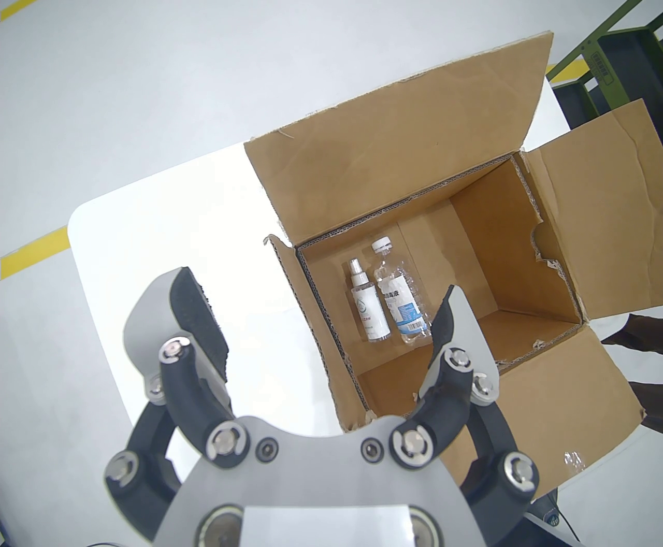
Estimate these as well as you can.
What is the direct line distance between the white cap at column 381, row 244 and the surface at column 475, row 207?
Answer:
16.3 cm
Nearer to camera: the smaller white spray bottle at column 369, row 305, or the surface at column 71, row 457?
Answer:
the smaller white spray bottle at column 369, row 305
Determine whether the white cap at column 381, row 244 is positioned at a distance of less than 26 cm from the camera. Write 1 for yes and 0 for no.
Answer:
0
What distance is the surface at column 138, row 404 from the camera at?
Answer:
42.1 cm
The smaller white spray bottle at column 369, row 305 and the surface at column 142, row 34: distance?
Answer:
166.7 cm
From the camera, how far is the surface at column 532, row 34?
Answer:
116.9 cm
